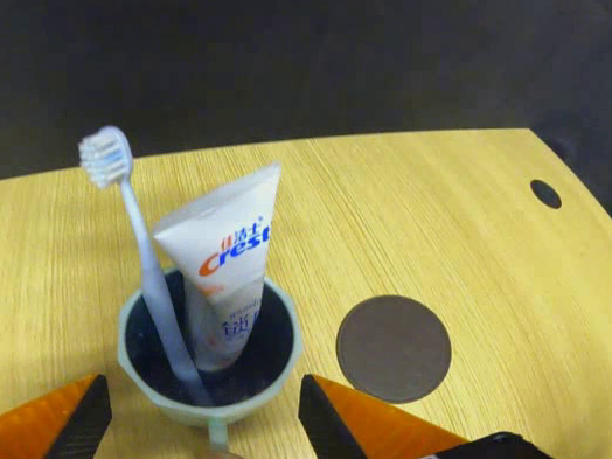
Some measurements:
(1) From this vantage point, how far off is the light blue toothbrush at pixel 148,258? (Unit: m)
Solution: About 0.14 m from the camera.
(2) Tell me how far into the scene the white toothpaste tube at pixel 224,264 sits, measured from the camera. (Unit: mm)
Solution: Around 119 mm.
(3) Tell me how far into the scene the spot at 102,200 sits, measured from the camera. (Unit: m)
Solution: It's 0.31 m away.
